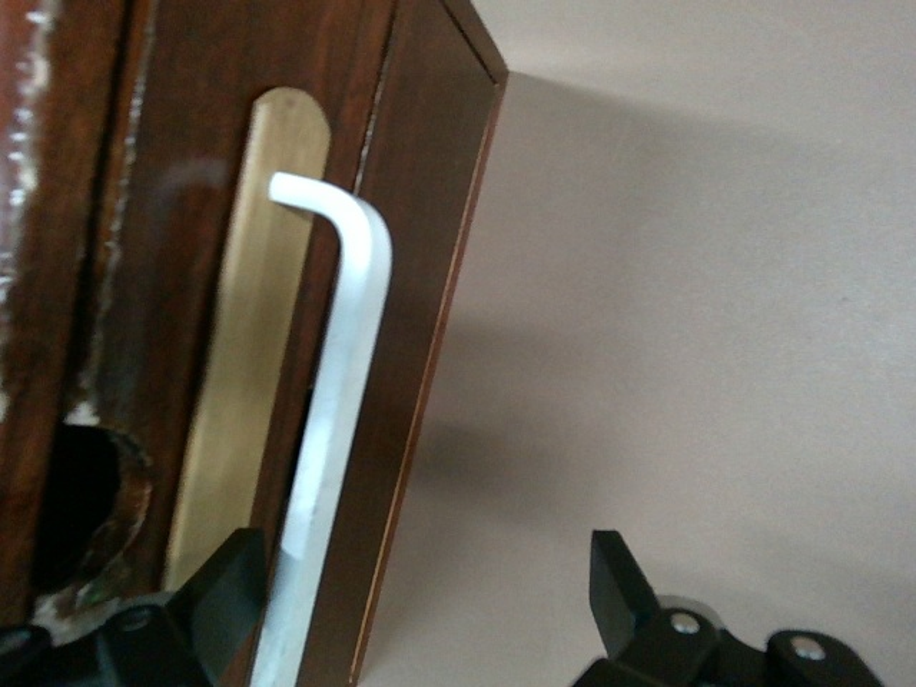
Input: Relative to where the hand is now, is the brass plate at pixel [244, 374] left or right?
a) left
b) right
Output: a)
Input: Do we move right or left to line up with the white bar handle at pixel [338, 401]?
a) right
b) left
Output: b)
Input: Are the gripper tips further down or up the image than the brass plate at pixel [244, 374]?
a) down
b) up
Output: a)
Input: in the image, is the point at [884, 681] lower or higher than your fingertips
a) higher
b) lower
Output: b)
